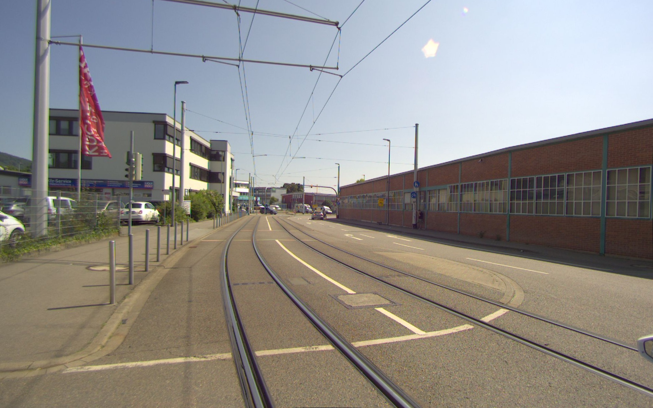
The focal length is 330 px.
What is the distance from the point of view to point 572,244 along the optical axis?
15.7 meters

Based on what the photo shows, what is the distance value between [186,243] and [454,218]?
18.8 meters

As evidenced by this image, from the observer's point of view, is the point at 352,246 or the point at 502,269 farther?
the point at 352,246

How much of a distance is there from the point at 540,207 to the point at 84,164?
4990cm

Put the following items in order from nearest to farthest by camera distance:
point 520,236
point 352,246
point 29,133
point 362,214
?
point 29,133
point 352,246
point 520,236
point 362,214

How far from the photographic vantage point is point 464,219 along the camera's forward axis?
77.0ft

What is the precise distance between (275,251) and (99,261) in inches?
187

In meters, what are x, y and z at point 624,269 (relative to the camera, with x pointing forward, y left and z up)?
(10.53, -9.29, -1.90)

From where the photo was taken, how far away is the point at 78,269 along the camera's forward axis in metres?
7.00

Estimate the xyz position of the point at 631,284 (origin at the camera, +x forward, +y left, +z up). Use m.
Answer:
(7.87, -7.12, -1.77)

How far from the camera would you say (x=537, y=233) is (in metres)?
17.5

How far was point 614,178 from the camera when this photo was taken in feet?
47.0

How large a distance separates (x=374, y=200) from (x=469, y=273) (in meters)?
34.3

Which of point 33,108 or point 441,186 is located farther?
point 441,186

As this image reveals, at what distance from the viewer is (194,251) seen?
36.2 feet

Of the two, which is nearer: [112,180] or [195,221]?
[195,221]

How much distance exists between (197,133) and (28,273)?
45.8 m

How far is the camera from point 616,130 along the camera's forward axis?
14040 mm

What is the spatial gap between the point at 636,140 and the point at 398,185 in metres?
22.1

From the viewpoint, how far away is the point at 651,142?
42.4 feet

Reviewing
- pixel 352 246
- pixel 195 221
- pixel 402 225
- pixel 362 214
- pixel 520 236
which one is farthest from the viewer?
pixel 362 214

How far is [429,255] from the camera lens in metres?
11.5

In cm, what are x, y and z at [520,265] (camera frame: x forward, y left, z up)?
(998, -571, -170)
